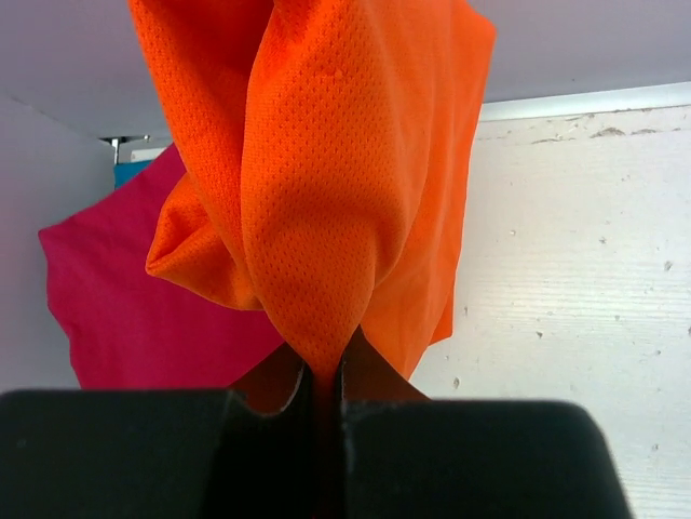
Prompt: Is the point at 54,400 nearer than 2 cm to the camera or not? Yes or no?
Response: No.

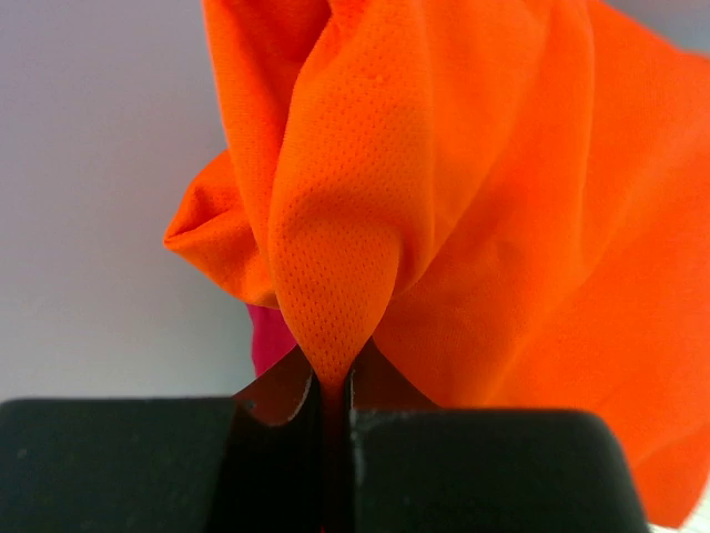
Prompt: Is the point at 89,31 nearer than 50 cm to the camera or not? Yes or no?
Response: Yes.

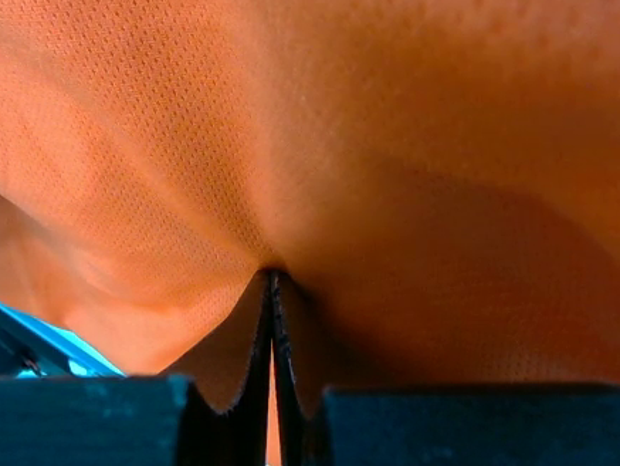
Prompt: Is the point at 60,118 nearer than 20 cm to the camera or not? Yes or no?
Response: Yes.

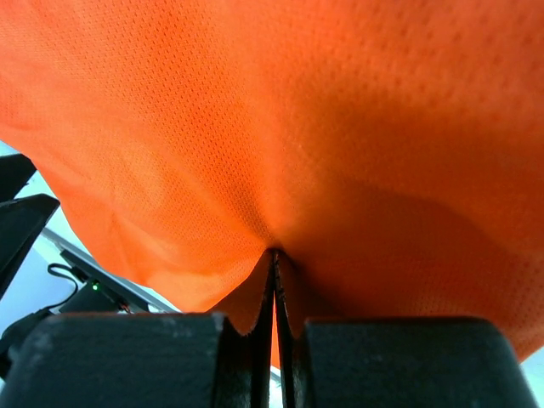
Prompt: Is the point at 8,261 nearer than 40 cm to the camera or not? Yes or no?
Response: Yes.

